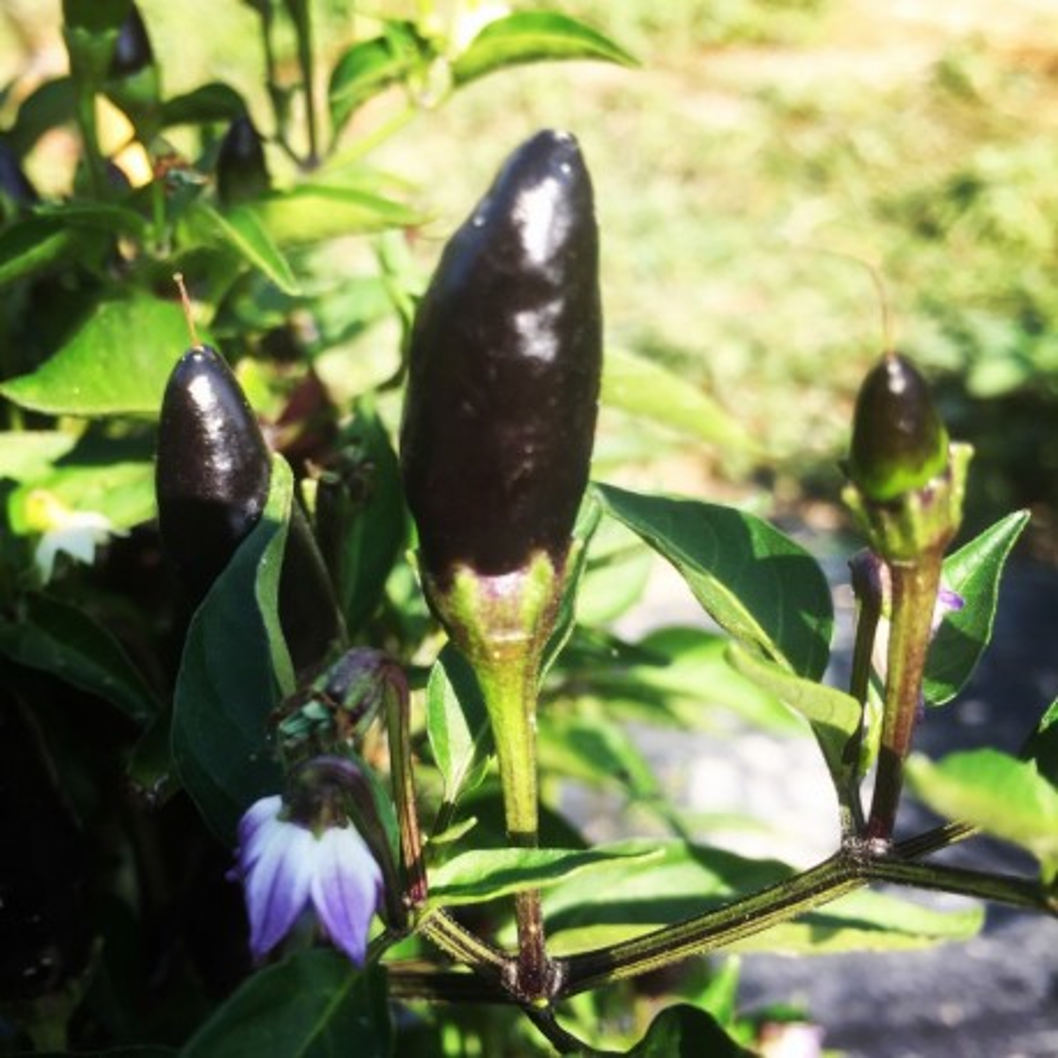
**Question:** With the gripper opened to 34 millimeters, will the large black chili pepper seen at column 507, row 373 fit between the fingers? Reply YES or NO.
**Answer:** YES

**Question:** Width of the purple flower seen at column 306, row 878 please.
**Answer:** approx. 14 millimeters

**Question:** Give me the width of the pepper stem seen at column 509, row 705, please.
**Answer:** approx. 4 millimeters

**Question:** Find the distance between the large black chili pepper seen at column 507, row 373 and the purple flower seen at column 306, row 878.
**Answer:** approx. 47 millimeters

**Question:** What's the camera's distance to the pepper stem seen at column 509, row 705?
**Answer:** approx. 216 millimeters

